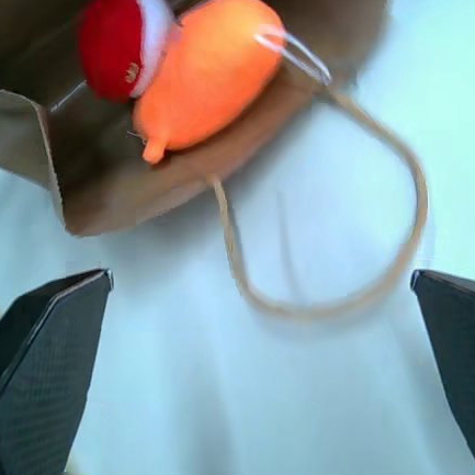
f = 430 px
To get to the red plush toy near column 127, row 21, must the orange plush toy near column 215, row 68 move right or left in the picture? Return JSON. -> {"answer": "left"}
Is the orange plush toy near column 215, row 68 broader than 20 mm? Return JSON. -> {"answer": true}
